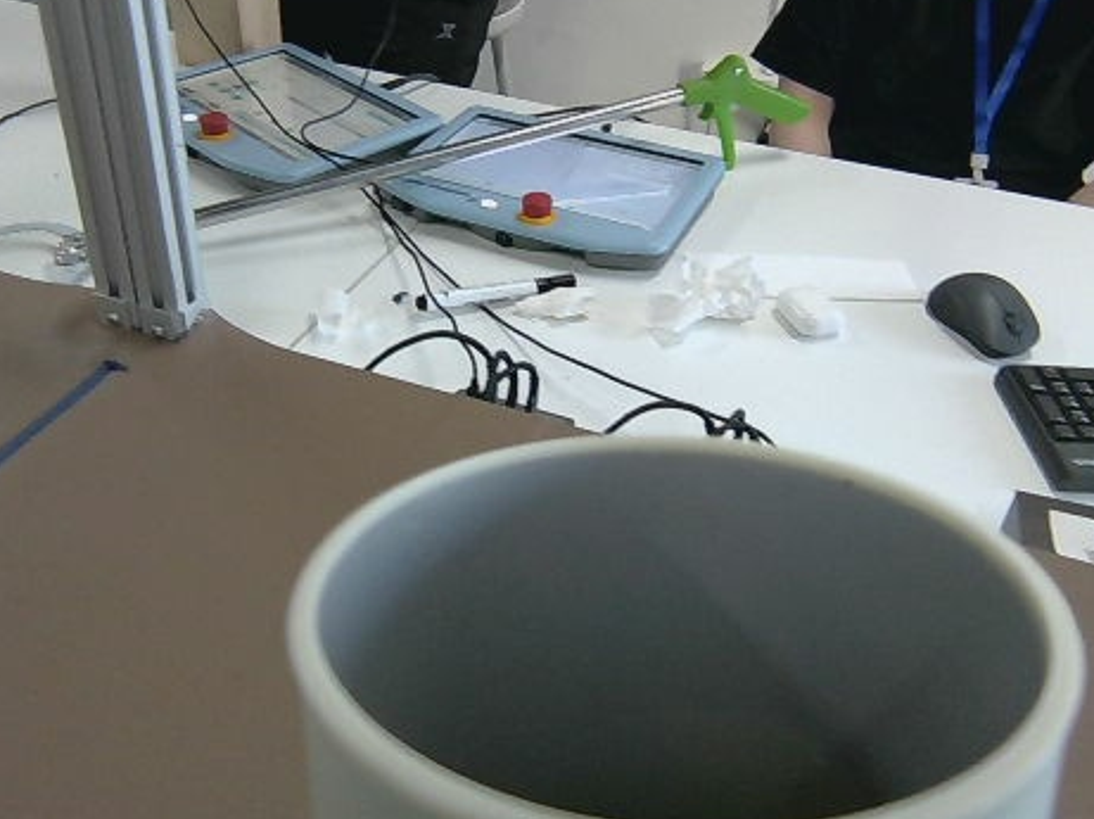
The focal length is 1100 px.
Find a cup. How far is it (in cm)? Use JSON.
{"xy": [675, 696], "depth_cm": 13.2}
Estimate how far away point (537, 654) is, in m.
0.131
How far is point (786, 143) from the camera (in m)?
1.481
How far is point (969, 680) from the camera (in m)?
0.118
